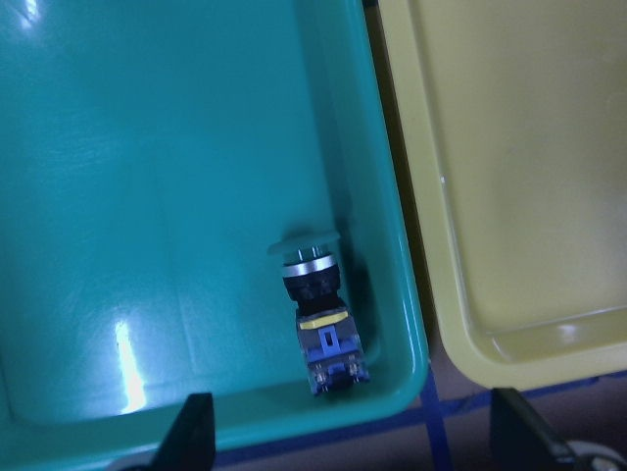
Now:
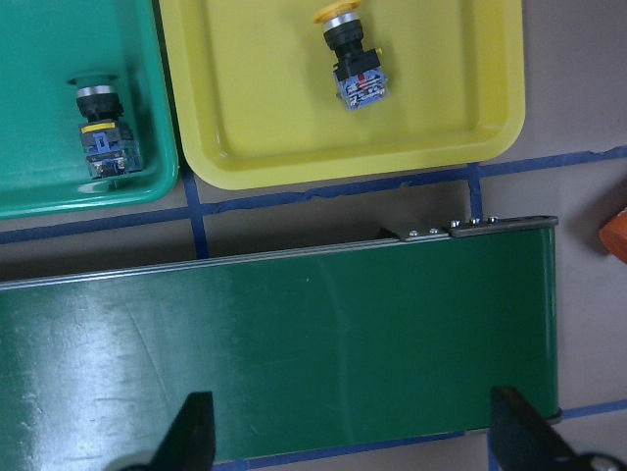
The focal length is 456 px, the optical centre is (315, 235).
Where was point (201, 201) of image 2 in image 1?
[440, 397]
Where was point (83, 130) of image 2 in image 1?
[303, 326]
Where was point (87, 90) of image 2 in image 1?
[302, 267]
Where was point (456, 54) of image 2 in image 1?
out of view
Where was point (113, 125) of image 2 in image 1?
[346, 314]
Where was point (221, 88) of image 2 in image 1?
[467, 238]
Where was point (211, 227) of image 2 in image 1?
[456, 436]
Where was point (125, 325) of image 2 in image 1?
out of view
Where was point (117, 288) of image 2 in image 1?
out of view
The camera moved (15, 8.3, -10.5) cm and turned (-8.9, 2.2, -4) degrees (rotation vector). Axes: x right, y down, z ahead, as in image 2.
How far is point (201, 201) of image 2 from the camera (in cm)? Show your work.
In image 1: (440, 397)
Lens distortion: small
With the camera's turn undone = (440, 397) rotated by (8.9, -2.2, 4) degrees = (408, 327)
Disparity in x = 408 - 201 = 207 px
Pixels from centre = 408 - 315 = 93 px
Depth = (focal length × move right - pixels from centre × move ahead) / disparity = (456 × 15 - 93 × (-10.5)) / 207 = (6840 - (-976.5)) / 207 = 7816.5 / 207 = 37.8 cm
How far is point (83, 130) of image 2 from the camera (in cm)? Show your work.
In image 1: (303, 326)
Lens distortion: small
With the camera's turn undone = (303, 326) rotated by (8.9, -2.2, 4) degrees = (282, 253)
Disparity in x = 282 - 83 = 199 px
Pixels from centre = 282 - 315 = -33 px
Depth = (focal length × move right - pixels from centre × move ahead) / disparity = (456 × 15 - (-33) × (-10.5)) / 199 = (6840 - 346.5) / 199 = 6493.5 / 199 = 32.6 cm
